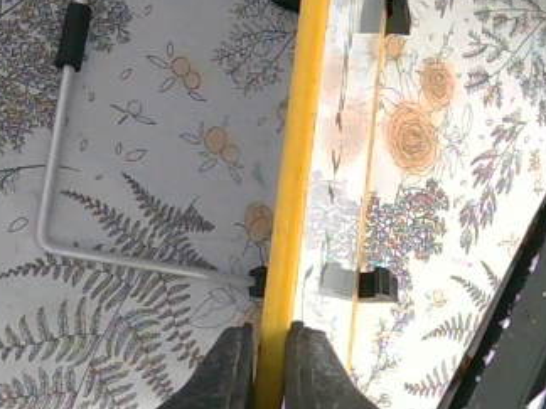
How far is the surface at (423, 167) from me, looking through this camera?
42.0cm
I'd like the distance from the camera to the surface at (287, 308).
14.0cm
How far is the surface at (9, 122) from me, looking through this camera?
29.3cm
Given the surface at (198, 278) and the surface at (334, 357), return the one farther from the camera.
the surface at (198, 278)
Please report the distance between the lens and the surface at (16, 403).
28.0cm
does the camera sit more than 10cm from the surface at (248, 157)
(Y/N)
Y
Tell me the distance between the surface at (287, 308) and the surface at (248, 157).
21.8cm
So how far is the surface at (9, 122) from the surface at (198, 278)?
10.4cm
